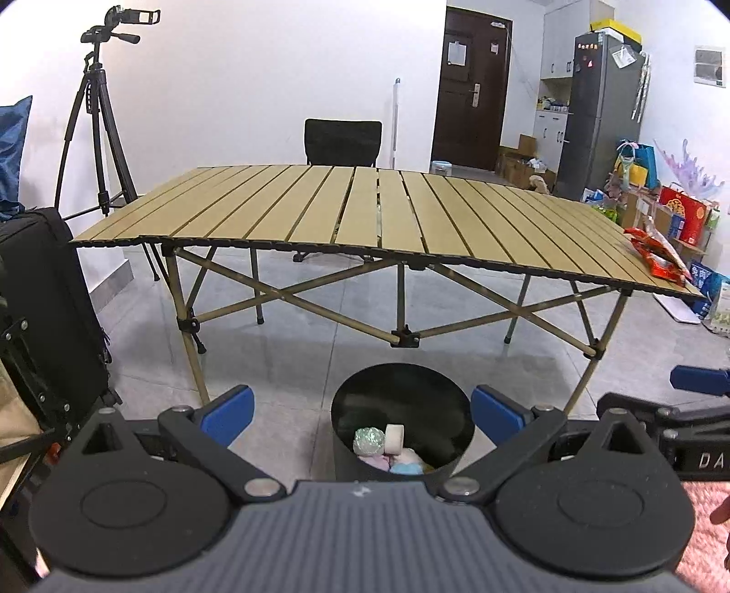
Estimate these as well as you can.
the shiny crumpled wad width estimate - 2 in
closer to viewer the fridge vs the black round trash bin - The black round trash bin
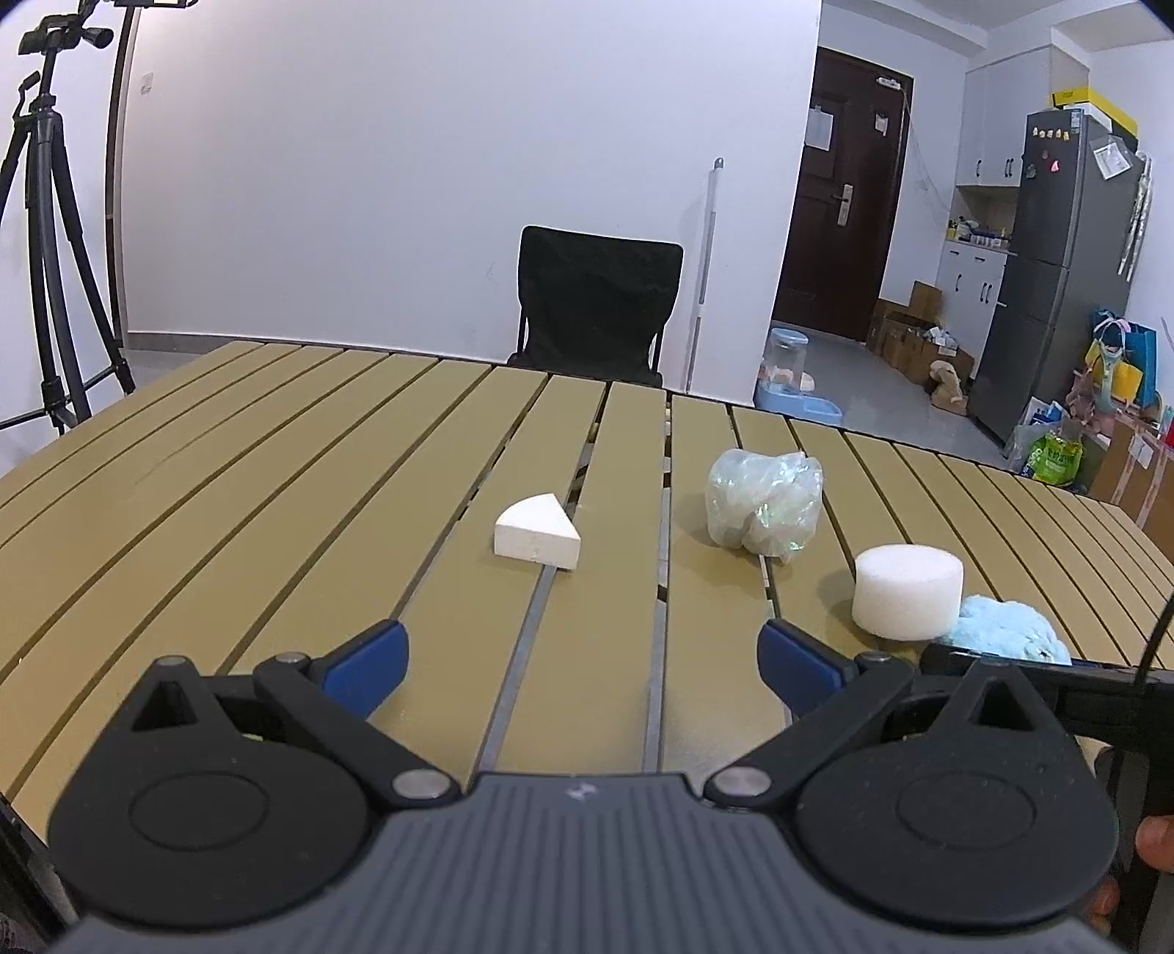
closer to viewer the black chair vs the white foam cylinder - The white foam cylinder
